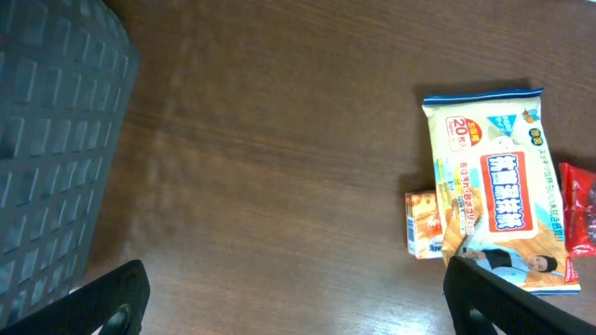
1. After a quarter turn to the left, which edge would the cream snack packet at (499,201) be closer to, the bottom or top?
top
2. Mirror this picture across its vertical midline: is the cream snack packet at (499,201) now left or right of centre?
left
